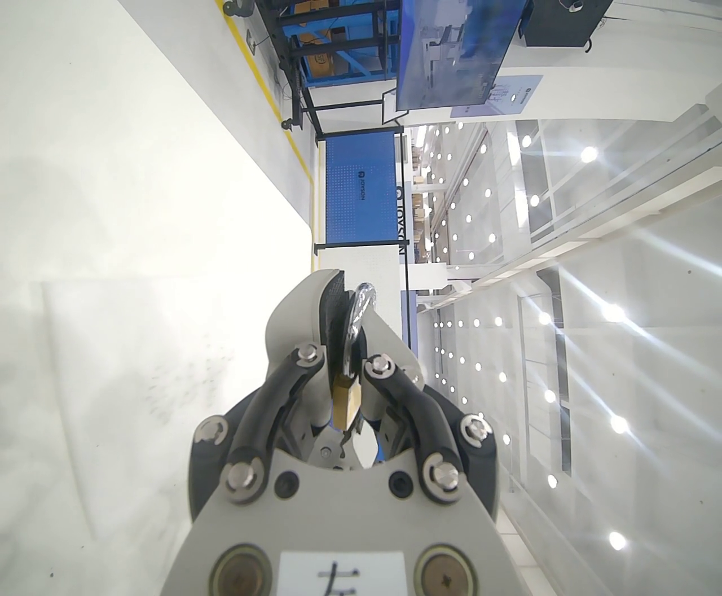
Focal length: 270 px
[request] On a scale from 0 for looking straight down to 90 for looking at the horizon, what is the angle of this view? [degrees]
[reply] 85
